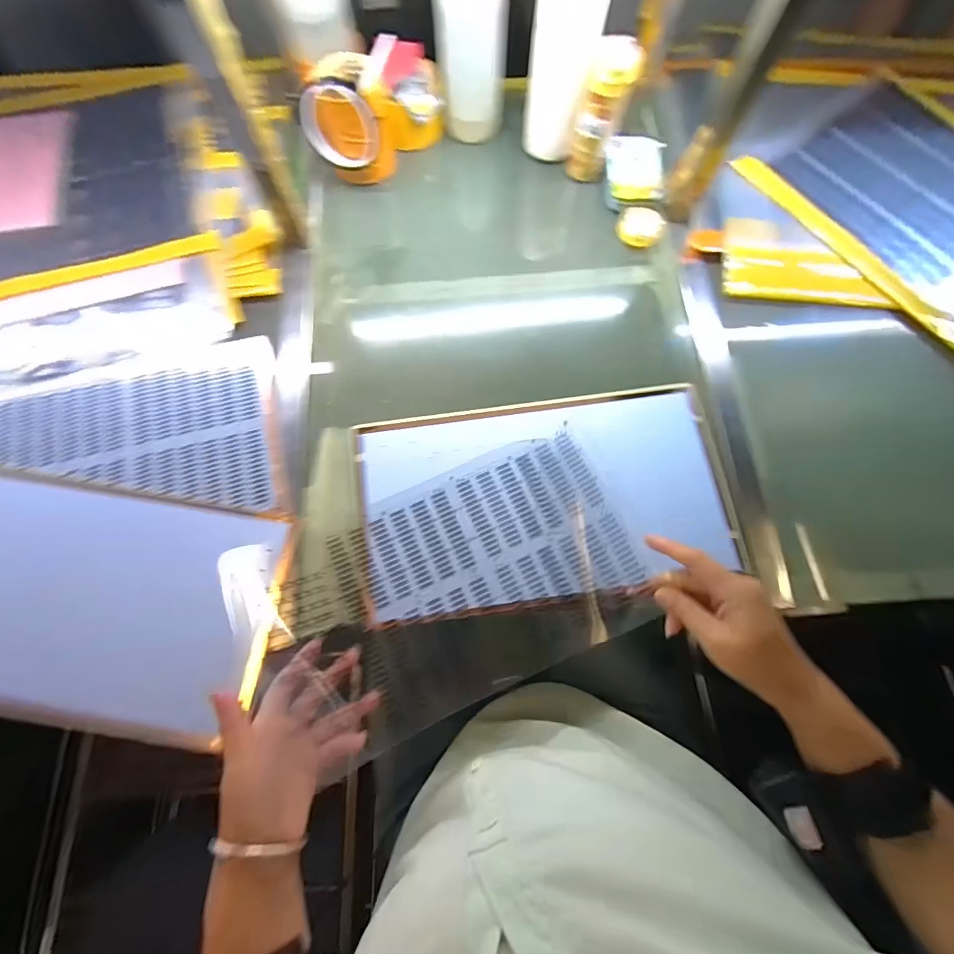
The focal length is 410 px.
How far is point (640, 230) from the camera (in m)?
0.529
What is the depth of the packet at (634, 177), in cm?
55.1
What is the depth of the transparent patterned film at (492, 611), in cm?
40.7
